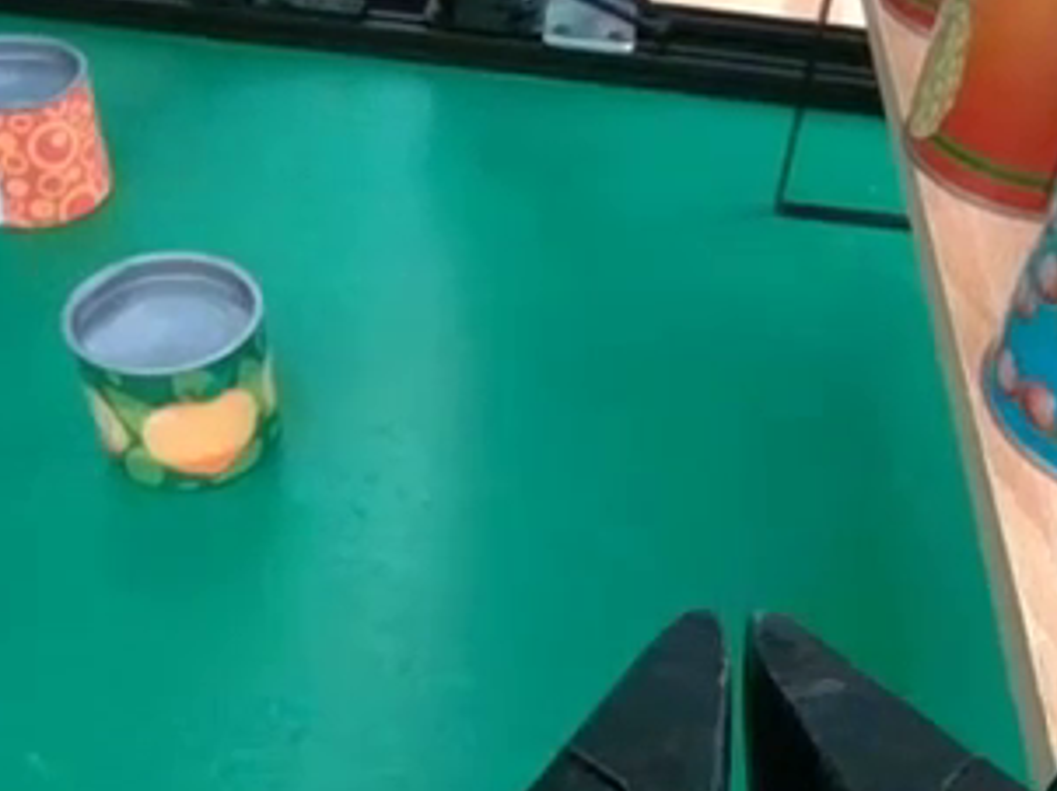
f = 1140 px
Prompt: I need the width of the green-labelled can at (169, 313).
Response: ~2.3 inches

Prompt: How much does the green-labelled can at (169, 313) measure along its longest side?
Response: ~3.3 inches

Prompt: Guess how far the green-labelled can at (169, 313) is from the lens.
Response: ~15.6 inches

